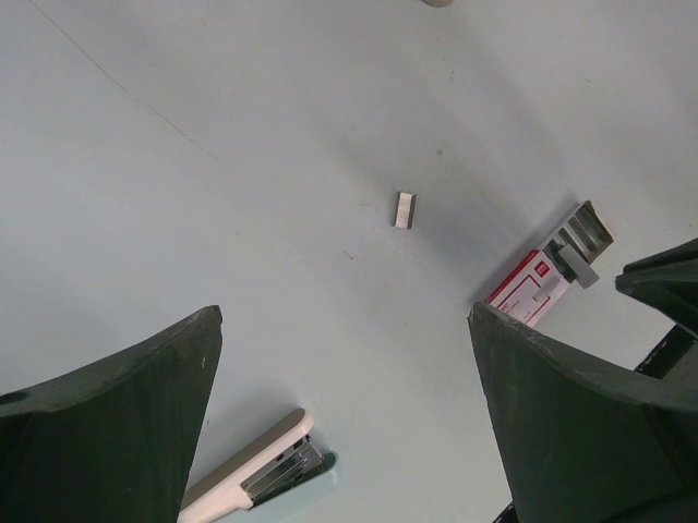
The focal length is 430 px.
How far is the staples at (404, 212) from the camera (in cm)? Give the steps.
Physical size ≈ 2.8 cm
Edges: (403, 228), (407, 191)
Size in the image = √((407 − 403)² + (228 − 191)²) = 37 px
Depth = focal length × physical size ÷ size in the image = 430 × 2.8 ÷ 37 = 32.5 cm
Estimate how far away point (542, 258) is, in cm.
33.1
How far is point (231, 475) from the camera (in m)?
0.277
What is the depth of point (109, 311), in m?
0.285
